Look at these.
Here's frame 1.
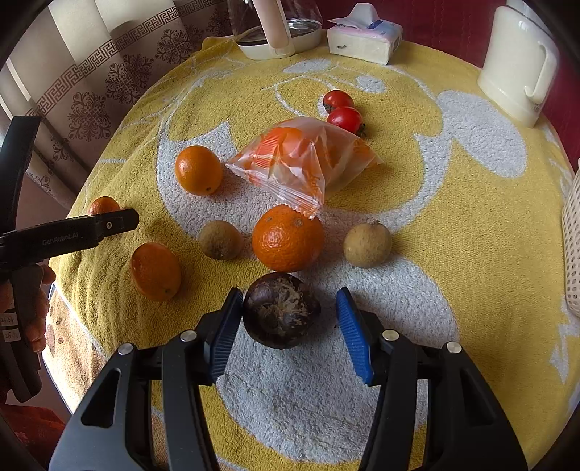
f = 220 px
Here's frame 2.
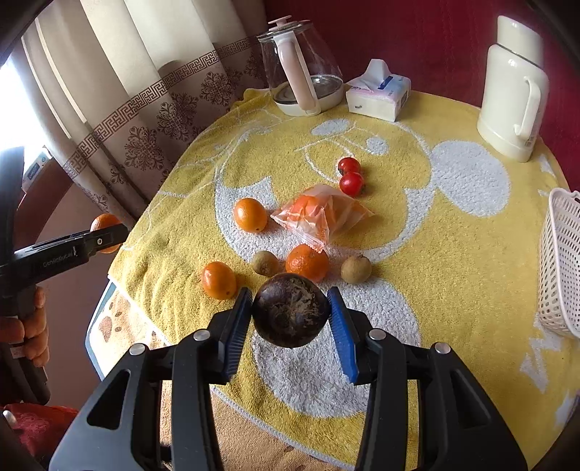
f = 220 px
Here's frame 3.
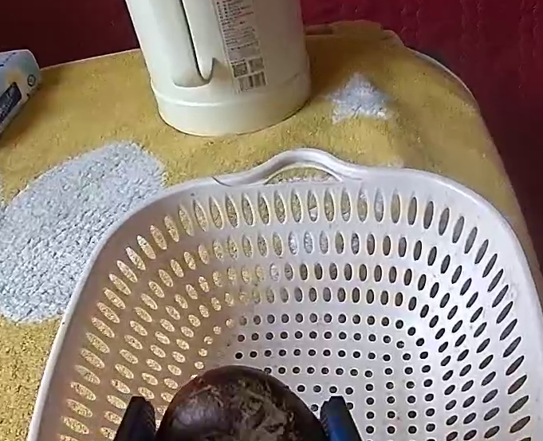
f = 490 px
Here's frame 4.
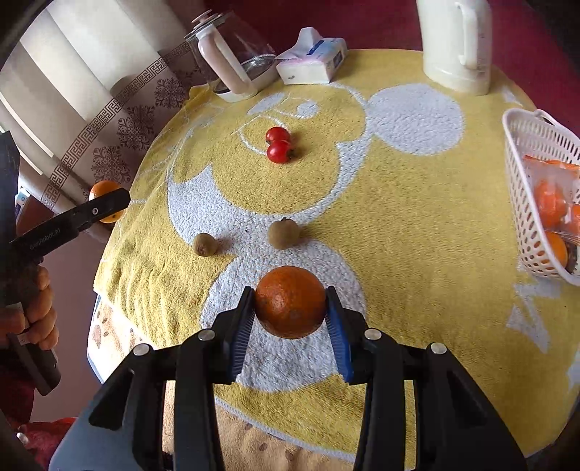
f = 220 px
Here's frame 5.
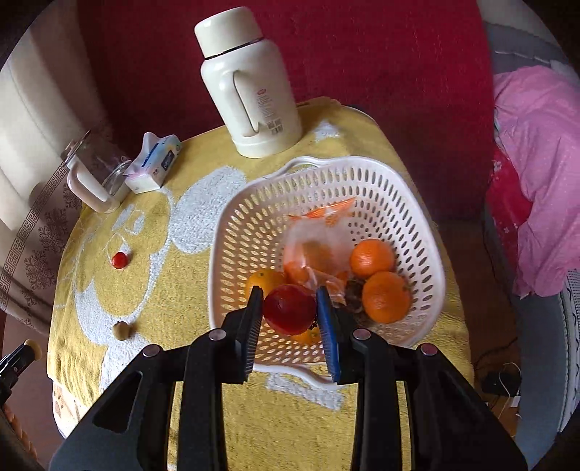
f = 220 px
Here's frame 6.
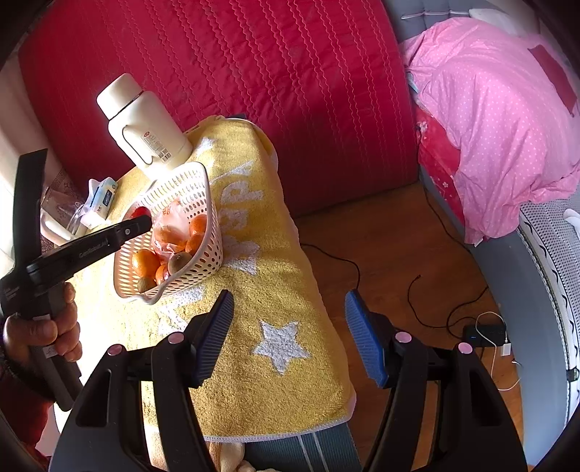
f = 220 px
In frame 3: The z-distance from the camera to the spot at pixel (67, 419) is 15.2 cm.
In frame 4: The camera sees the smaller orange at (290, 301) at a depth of 10.2 cm.
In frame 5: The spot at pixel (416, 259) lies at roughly 14.8 cm from the camera.
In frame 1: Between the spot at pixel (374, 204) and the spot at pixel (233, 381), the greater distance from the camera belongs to the spot at pixel (374, 204).
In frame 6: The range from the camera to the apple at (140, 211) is 20.2 cm.
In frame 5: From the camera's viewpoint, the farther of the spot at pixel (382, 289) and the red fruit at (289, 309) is the spot at pixel (382, 289).
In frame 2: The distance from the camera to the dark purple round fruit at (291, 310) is 10.3 cm.
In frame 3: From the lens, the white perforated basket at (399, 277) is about 21.2 cm away.
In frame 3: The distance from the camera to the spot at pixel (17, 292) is 27.4 cm.
